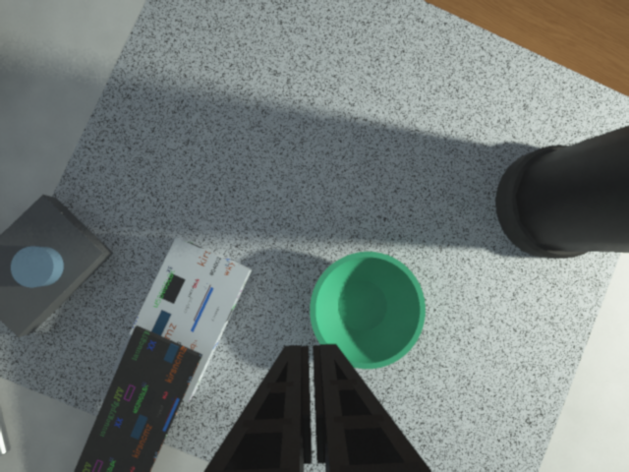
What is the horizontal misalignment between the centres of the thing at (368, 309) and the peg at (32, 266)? 24 cm.
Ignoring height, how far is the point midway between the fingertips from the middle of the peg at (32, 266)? 18 cm.
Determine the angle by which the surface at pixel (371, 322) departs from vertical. 90 deg.
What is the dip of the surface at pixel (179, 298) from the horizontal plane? 0 deg.
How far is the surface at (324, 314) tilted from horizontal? 48 deg.
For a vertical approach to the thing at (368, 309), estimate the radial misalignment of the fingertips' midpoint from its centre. 5 cm.
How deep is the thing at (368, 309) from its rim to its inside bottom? 2 cm.
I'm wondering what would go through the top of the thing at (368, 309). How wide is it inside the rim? 8 cm.
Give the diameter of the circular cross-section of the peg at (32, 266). 3 cm.
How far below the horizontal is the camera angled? 85 deg.
